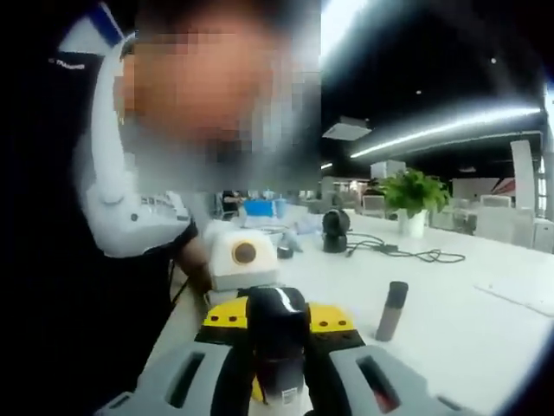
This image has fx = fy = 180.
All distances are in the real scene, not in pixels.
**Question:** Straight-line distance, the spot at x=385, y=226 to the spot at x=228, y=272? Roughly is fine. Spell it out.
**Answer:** One hundred five centimetres

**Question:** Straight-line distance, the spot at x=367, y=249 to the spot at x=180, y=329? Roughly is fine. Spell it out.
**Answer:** Fifty-nine centimetres

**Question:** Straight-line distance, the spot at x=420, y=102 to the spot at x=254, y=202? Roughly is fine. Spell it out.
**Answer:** Three hundred twenty-two centimetres

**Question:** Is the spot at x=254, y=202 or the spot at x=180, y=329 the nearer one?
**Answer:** The spot at x=180, y=329

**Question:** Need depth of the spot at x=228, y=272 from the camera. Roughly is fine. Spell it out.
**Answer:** Nineteen centimetres

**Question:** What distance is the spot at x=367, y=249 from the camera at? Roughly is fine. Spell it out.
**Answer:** Fifty-nine centimetres

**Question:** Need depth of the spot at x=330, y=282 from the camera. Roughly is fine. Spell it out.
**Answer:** Thirty-seven centimetres

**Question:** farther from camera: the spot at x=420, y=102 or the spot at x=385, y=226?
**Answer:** The spot at x=420, y=102

